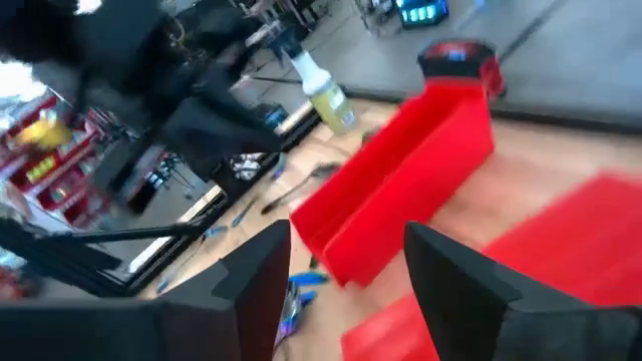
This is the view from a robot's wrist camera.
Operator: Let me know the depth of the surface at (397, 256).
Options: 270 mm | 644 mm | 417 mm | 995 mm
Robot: 417 mm
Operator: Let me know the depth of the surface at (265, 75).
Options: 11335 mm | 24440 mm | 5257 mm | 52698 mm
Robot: 5257 mm
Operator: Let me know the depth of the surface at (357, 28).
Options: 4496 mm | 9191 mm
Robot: 4496 mm
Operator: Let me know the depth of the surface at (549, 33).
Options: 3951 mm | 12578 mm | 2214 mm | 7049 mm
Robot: 2214 mm
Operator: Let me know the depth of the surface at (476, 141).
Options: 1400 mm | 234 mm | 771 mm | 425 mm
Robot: 425 mm
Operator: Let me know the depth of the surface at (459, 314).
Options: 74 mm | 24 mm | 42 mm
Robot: 74 mm
